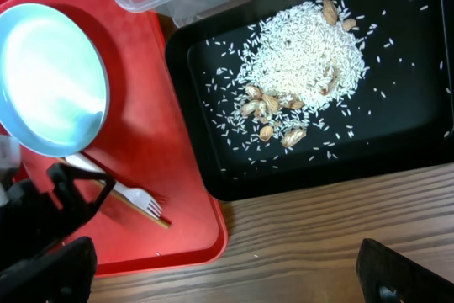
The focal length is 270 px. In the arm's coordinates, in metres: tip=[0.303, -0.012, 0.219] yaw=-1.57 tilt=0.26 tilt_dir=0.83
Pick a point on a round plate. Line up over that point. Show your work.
Round plate: at (44, 76)
Spot straight below the gripper: (266, 133)
Offset right in the image ≈ -0.289 m
Offset up in the image ≈ 0.062 m
Image right, in the arm's axes = (cos(yaw), sin(yaw)) = (cos(-1.57), sin(-1.57)) = (0.001, -1.000)
Image up, in the arm's axes = (-sin(yaw), cos(yaw)) = (1.000, 0.001)
Move = offset right * image right + offset up * image up = -0.289 * (0.001, -1.000) + 0.062 * (1.000, 0.001) = (0.062, 0.289) m
New position = tip + move = (0.303, -0.012) + (0.062, 0.289) = (0.365, 0.277) m
Distance to move = sqrt(0.062^2 + 0.289^2) = 0.296 m
Lined up to begin with (within 0.02 m)? 0.296 >= 0.02, so no
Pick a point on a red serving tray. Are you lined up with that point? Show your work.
Red serving tray: at (139, 147)
Spot straight below the gripper: (266, 133)
Offset right in the image ≈ -0.161 m
Offset up in the image ≈ -0.028 m
Image right, in the arm's axes = (cos(yaw), sin(yaw)) = (cos(-1.57), sin(-1.57)) = (0.001, -1.000)
Image up, in the arm's axes = (-sin(yaw), cos(yaw)) = (1.000, 0.001)
Move = offset right * image right + offset up * image up = -0.161 * (0.001, -1.000) + (-0.028) * (1.000, 0.001) = (-0.028, 0.161) m
New position = tip + move = (0.303, -0.012) + (-0.028, 0.161) = (0.275, 0.149) m
Distance to move = sqrt((-0.028)^2 + 0.161^2) = 0.163 m
Lined up (within 0.02 m)? 0.163 >= 0.02, so no
